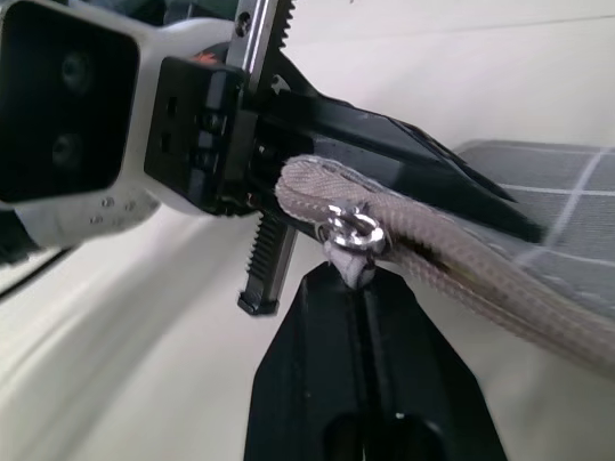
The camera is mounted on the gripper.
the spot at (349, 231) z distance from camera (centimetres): 8.1
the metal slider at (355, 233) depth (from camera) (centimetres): 8.1
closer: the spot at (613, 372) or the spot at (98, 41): spot at (613, 372)
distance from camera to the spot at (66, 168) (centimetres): 10.0
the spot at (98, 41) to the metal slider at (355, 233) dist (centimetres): 7.1
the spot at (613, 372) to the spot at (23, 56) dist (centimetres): 11.3
